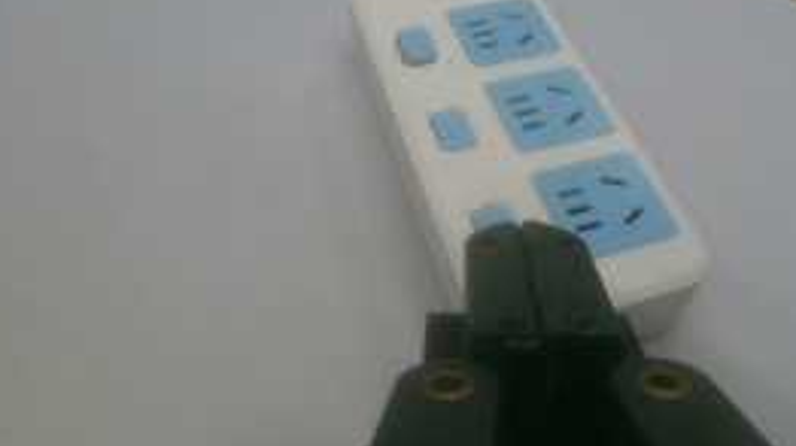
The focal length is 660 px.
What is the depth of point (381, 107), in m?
0.24
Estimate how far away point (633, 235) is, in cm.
18.6
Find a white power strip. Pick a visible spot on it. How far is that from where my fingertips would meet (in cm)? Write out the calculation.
Where the fingertips would meet: at (512, 284), depth ≈ 11.2 cm
White power strip: at (518, 150), depth ≈ 20.4 cm
Forward = object depth − fingertip depth = 20.4 − 11.2 = 9.2 cm
Right of the fingertips ≈ 0.9 cm
Down from the fingertips ≈ -3.5 cm
Distance = √(forward² + right² + down²) = √(9.2² + 0.9² + (-3.5)²) = 9.9 cm
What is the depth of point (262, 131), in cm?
24.6
